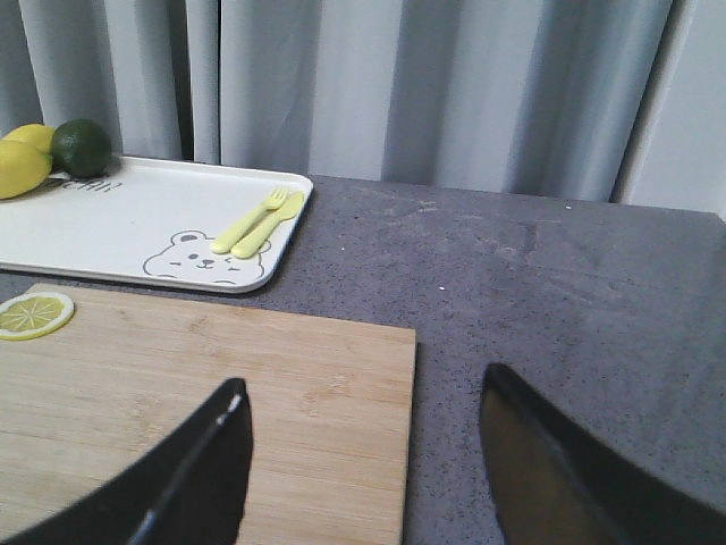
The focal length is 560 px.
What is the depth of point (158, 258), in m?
0.547
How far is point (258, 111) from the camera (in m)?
0.748
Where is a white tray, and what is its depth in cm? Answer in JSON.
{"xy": [142, 224], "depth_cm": 60.6}
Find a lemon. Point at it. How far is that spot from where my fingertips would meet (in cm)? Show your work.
Where the fingertips would meet: at (373, 412), depth ≈ 11.7 cm
Lemon: at (26, 167), depth ≈ 62.2 cm
Ahead = object depth - fingertip depth = 62.2 - 11.7 = 50.5 cm
Right of the fingertips ≈ -37.0 cm
Down from the fingertips ≈ -13.3 cm
Total distance = sqrt(ahead^2 + right^2 + down^2) = sqrt(50.5^2 + (-37.0)^2 + (-13.3)^2) = 64.0 cm
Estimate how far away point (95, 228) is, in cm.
58.9
